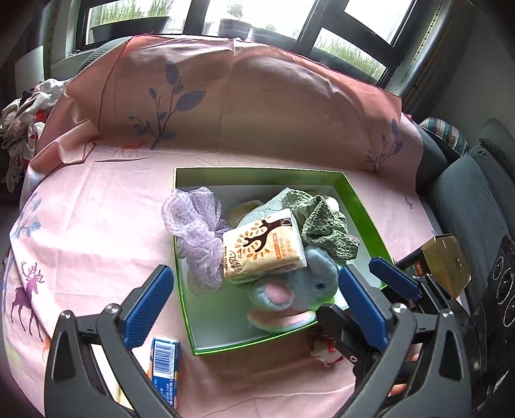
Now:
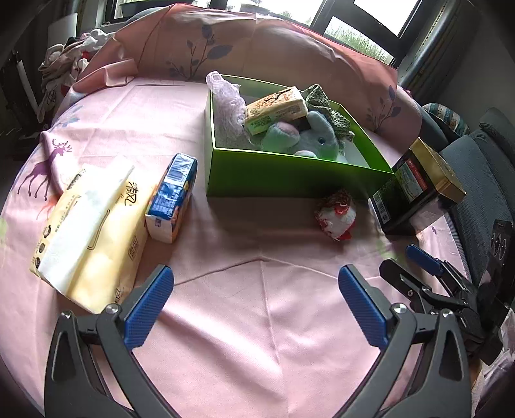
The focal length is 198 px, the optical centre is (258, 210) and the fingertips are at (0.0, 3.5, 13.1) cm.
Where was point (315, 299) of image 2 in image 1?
[304, 413]
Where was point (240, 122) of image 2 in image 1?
[217, 279]
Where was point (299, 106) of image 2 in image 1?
[294, 264]
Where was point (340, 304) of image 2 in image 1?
[327, 410]
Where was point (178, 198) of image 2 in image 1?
[173, 391]
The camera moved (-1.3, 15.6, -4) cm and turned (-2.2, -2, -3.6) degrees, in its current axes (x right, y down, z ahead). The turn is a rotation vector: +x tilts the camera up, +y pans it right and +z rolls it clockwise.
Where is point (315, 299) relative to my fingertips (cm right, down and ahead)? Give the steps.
Same point in image 1: (304, 413)
Lens distortion: too large to triangulate
Depth: about 18.4 cm
Right of the camera: about 5.9 cm
Down from the camera: about 9.2 cm
Offset = (right, down, depth) - fingertips = (5.9, 9.2, 18.4) - (0.0, 3.5, 13.1) = (5.9, 5.7, 5.3) cm
Between the fingers? no
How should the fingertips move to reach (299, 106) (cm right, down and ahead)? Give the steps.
Same point in image 1: (294, 264)
Lens distortion: too large to triangulate
Depth: about 19.6 cm
Right of the camera: about 4.6 cm
Down from the camera: about -11.6 cm
Offset = (right, down, depth) - fingertips = (4.6, -11.6, 19.6) - (0.0, 3.5, 13.1) = (4.6, -15.1, 6.5) cm
Between the fingers? no
